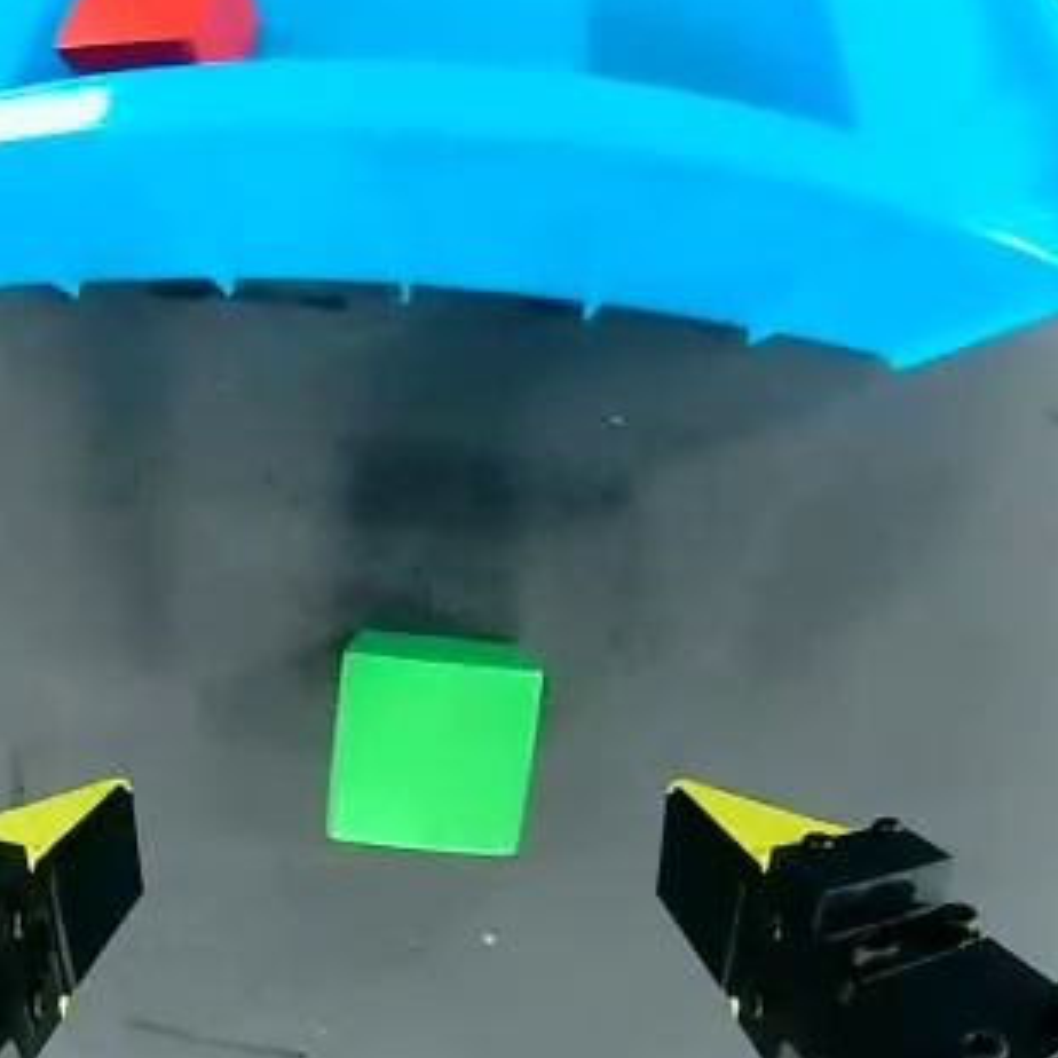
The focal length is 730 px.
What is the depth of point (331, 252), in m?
0.115
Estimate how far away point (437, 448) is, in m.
0.134
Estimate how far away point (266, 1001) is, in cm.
13.2
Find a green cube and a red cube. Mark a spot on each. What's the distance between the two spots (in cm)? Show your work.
Green cube: pixel (431, 740), depth ≈ 10.5 cm
Red cube: pixel (163, 1), depth ≈ 10.3 cm
Difference across the image ≈ 14.1 cm
Depth difference = 10.5 - 10.3 = 0.2 cm
Total distance = sqrt(difference across the image^2 + depth difference^2) = sqrt(14.1^2 + 0.2^2) = 14.1 cm
